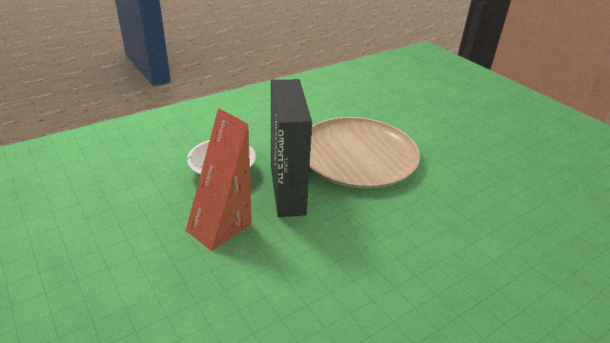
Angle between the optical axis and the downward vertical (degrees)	53°
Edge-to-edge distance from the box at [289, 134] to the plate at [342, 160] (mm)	7 millimeters
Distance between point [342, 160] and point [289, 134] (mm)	212 millimeters
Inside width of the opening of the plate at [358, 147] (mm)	192 millimeters
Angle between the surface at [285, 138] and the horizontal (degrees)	90°
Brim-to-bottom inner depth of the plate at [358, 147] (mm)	17 millimeters
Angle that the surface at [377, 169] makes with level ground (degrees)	0°
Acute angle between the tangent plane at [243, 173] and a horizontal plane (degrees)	90°
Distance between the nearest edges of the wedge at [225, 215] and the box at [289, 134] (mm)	38 millimeters
